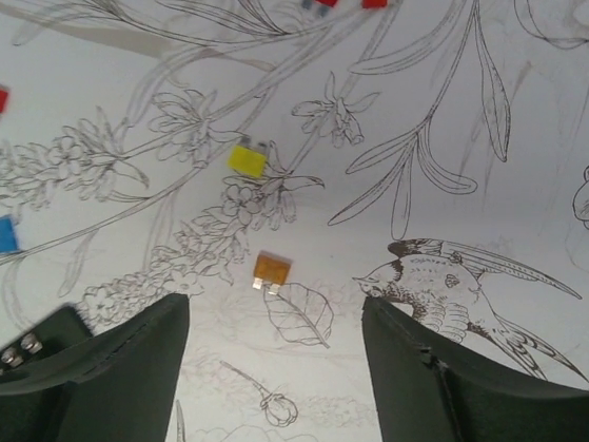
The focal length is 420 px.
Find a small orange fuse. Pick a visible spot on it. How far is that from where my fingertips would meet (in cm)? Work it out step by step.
Where the fingertips would meet: pixel (265, 305), depth ≈ 14.9 cm
Small orange fuse: pixel (272, 269), depth ≈ 23.3 cm
Forward = object depth − fingertip depth = 23.3 − 14.9 = 8.4 cm
Right of the fingertips ≈ 0.1 cm
Down from the fingertips ≈ -1.0 cm
Distance = √(forward² + right² + down²) = √(8.4² + 0.1² + (-1.0)²) = 8.5 cm
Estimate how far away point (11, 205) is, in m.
0.236
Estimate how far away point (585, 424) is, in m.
0.046
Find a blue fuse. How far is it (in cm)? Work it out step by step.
Position in the image: (2, 242)
Edge pixels: (2, 217), (2, 252)
Size in pixels = 252 − 217 = 35 px
Actual size ≈ 2.0 cm
Depth = focal length × actual size / size in pixels = 420 × 2.0 / 35 = 24.0 cm
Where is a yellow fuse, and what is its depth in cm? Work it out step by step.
Position in the image: (247, 160)
Edge pixels: (232, 150), (265, 164)
Size in pixels = √((265 − 232)² + (164 − 150)²) = 36 px
Actual size ≈ 1.9 cm
Depth = focal length × actual size / size in pixels = 420 × 1.9 / 36 = 22.2 cm
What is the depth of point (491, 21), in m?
0.211
